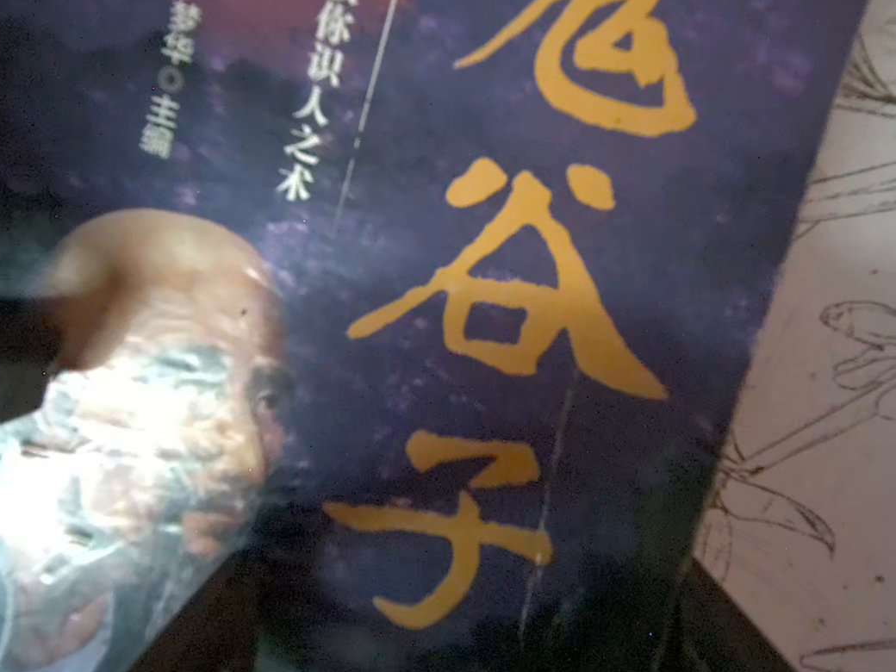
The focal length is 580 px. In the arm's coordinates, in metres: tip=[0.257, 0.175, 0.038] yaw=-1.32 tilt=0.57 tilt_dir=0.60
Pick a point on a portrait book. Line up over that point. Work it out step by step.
Portrait book: at (446, 198)
Spot straight below the gripper: (458, 588)
Offset right in the picture ≈ 0.001 m
Offset up in the picture ≈ 0.057 m
Picture right, in the arm's axes = (cos(yaw), sin(yaw)) = (cos(-1.32), sin(-1.32)) = (0.248, -0.969)
Picture up, in the arm's axes = (-sin(yaw), cos(yaw)) = (0.969, 0.248)
Move = offset right * picture right + offset up * picture up = 0.001 * (0.248, -0.969) + 0.057 * (0.969, 0.248) = (0.055, 0.013) m
New position = tip + move = (0.257, 0.175) + (0.055, 0.013) = (0.312, 0.188) m
Distance to move = sqrt(0.055^2 + 0.013^2) = 0.057 m
Already lined up (within 0.02 m)? 0.057 >= 0.02, so no
